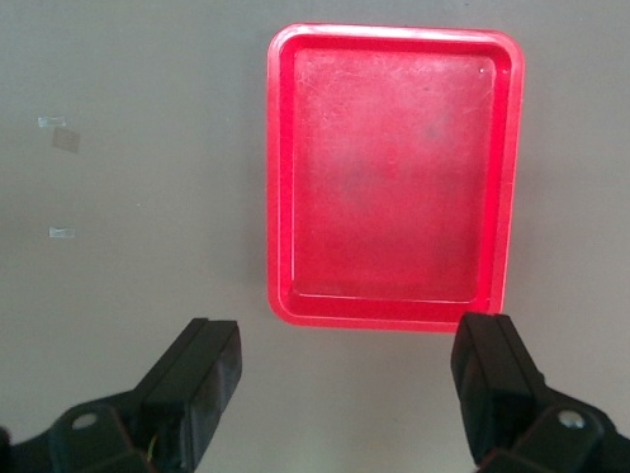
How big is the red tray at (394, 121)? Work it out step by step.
Actual span ≈ 33.0 cm
Opposite edges: (385, 329), (397, 28)
Span in the image = √((397 - 385)² + (329 - 28)²) = 301 px
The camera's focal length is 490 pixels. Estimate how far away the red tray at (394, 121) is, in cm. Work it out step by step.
Distance = focal length × actual span / span in the image = 490 × 33.0 / 301 = 53.7 cm
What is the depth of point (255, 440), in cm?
61.9
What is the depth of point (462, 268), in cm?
56.9
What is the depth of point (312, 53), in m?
0.532
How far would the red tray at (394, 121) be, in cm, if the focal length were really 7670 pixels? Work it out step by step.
Distance = focal length × actual span / span in the image = 7670 × 33.0 / 301 = 840.9 cm
